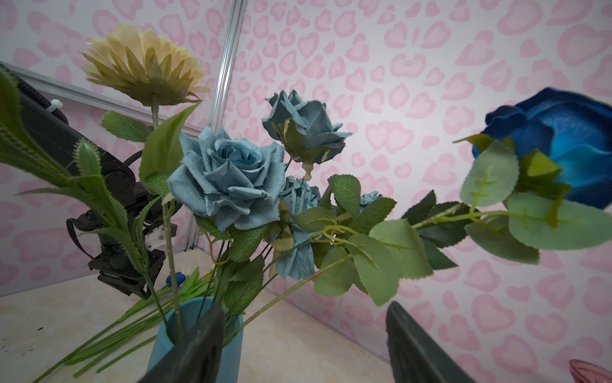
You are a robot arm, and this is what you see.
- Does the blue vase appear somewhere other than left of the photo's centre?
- no
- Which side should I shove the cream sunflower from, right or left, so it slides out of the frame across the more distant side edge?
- left
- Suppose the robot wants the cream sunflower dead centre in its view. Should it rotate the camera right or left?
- left
